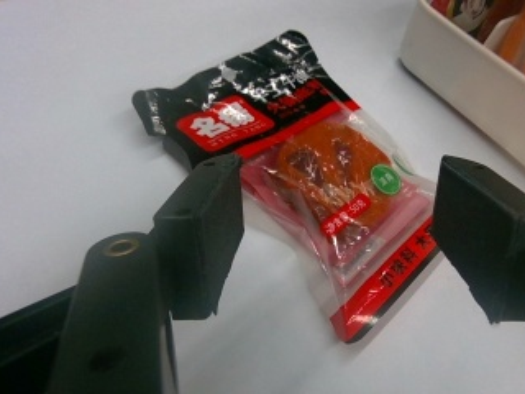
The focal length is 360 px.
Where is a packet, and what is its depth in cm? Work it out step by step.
Pixel: (261, 107)
Edge pixels: (211, 68), (411, 283)
Size in pixels = √((411 − 211)² + (283 − 68)²) = 294 px
Physical size ≈ 15.4 cm
Depth = focal length × physical size / size in pixels = 360 × 15.4 / 294 = 18.9 cm
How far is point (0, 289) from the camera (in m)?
0.128
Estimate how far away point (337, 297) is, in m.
0.148
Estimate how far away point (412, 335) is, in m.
0.157
